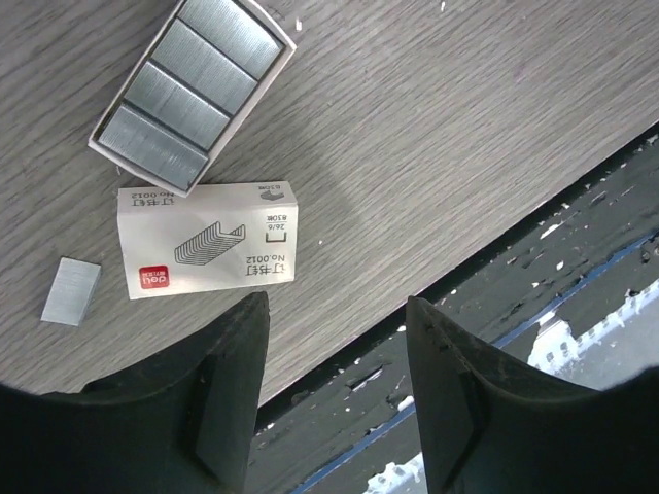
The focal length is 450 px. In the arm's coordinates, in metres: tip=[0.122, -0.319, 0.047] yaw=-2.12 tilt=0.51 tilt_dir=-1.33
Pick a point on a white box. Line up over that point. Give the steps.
White box: pixel (207, 241)
Going straight down, the gripper lands at: (303, 254)
Gap right in the picture ≈ -0.036 m
Gap up in the picture ≈ 0.022 m
Picture right, in the arm's axes = (cos(yaw), sin(yaw)) = (cos(-2.12), sin(-2.12)) = (-0.522, -0.853)
Picture up, in the arm's axes = (-sin(yaw), cos(yaw)) = (0.853, -0.522)
Move = gap right · picture right + gap up · picture up = -0.036 · (-0.522, -0.853) + 0.022 · (0.853, -0.522) = (0.038, 0.019) m
Goal = tip + move = (0.122, -0.319) + (0.038, 0.019) = (0.160, -0.300) m
Length of the move = √(0.038² + 0.019²) = 0.042 m
Lined up already (within 0.02 m)? 0.042 ≥ 0.02, so no
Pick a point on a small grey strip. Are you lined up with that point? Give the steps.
Small grey strip: pixel (186, 56)
Going straight down, the gripper lands at: (303, 254)
Gap right in the picture ≈ -0.033 m
Gap up in the picture ≈ 0.075 m
Picture right, in the arm's axes = (cos(yaw), sin(yaw)) = (cos(-2.12), sin(-2.12)) = (-0.522, -0.853)
Picture up, in the arm's axes = (-sin(yaw), cos(yaw)) = (0.853, -0.522)
Move = gap right · picture right + gap up · picture up = -0.033 · (-0.522, -0.853) + 0.075 · (0.853, -0.522) = (0.081, -0.011) m
Goal = tip + move = (0.122, -0.319) + (0.081, -0.011) = (0.203, -0.330) m
Length of the move = √(0.081² + (-0.011)²) = 0.082 m
Lined up (within 0.02 m)? 0.082 ≥ 0.02, so no
